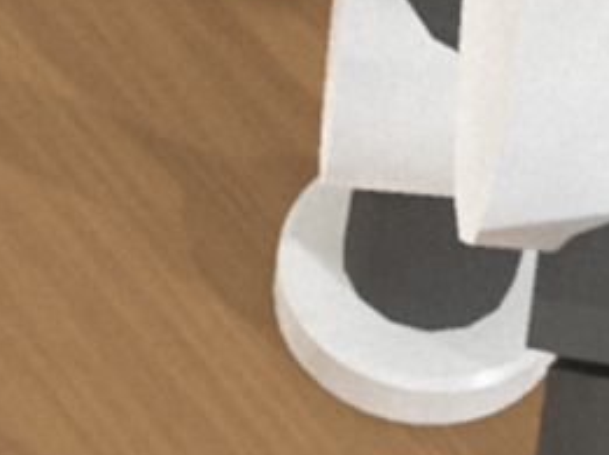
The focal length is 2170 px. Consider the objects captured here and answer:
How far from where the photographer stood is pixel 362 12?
0.798 meters

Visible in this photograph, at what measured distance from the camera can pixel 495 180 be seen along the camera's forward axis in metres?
0.394

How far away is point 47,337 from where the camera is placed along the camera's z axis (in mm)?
952

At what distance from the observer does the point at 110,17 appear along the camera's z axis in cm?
106.2

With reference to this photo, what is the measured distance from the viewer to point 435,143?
808mm
